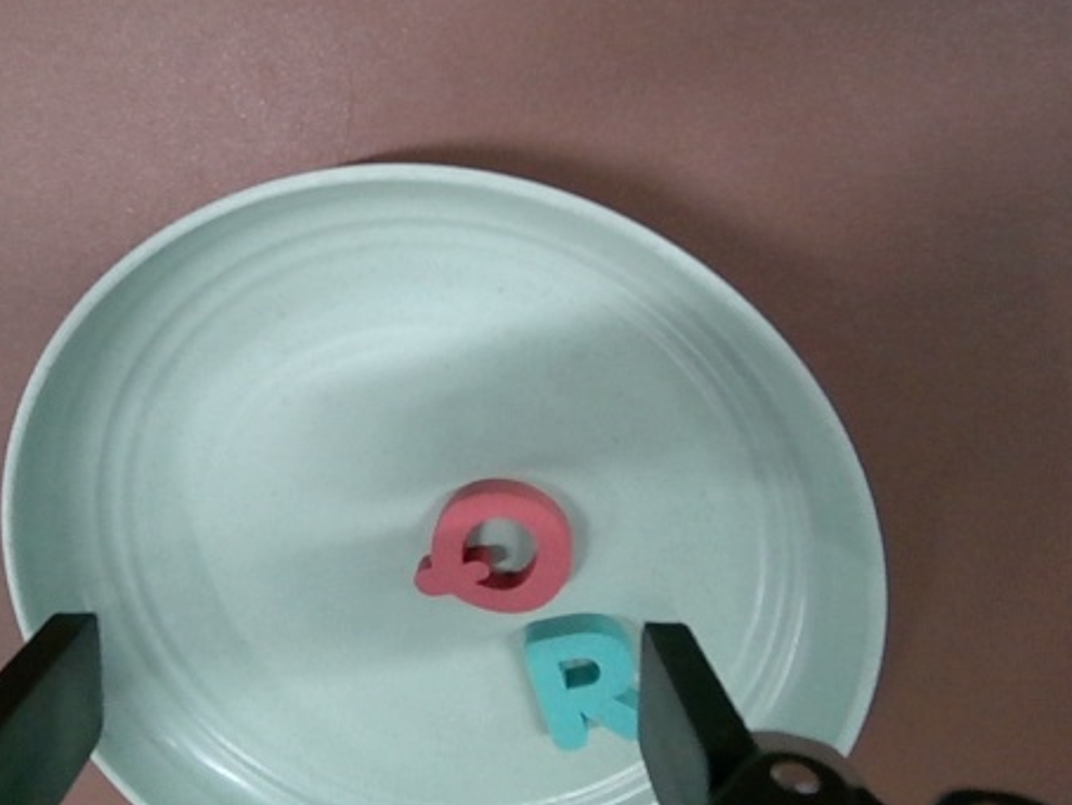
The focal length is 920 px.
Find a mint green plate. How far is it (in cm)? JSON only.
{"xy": [258, 428], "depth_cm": 22.5}
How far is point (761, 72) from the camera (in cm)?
18.8
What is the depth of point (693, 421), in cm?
20.5
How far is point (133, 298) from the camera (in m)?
0.203
